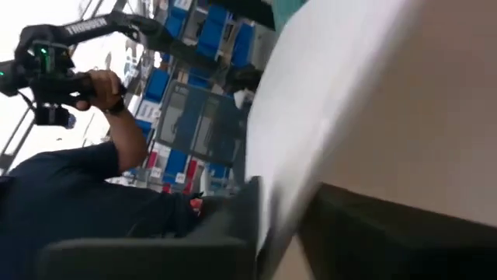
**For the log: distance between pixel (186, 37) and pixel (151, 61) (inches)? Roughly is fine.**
Approximately 24 in.

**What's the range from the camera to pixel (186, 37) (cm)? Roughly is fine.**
It's roughly 353 cm from the lens.

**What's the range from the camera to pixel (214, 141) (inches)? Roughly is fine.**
It's 70 in away.

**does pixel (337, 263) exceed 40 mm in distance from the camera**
yes

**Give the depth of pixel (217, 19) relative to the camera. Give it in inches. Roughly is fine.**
Around 146 in.

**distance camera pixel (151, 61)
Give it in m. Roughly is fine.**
Maybe 3.34 m.

